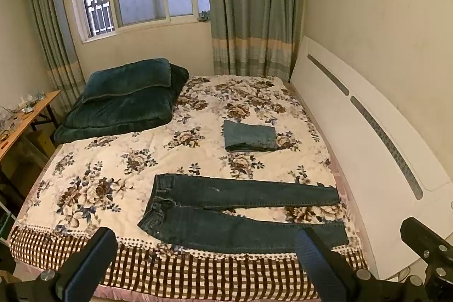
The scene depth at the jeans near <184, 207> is 87.7 centimeters.
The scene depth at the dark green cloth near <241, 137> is 110.4 centimeters.
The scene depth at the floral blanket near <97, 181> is 99.6 centimeters.
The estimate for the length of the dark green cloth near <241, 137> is 28.3 centimeters.
